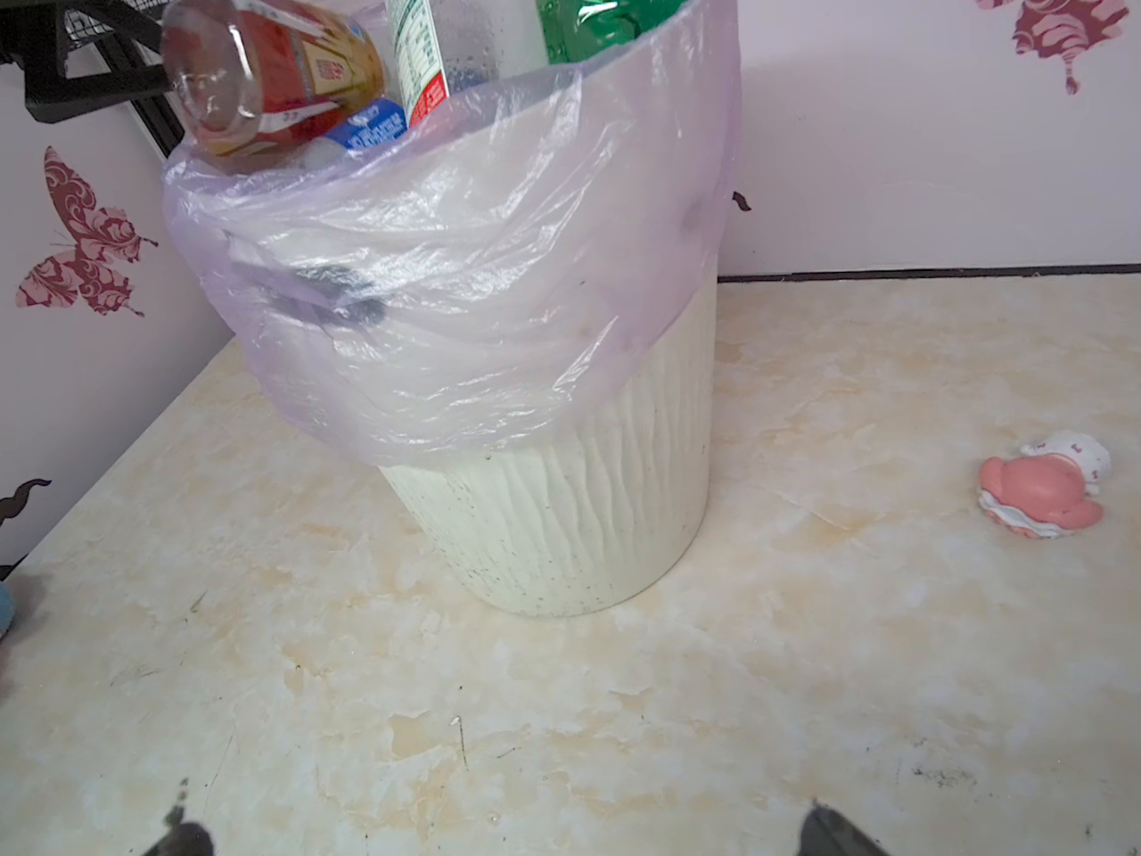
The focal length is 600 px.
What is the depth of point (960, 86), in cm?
47.4
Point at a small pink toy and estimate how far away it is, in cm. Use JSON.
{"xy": [1038, 489], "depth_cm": 35.4}
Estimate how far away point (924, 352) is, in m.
0.480
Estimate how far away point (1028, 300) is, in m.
0.481
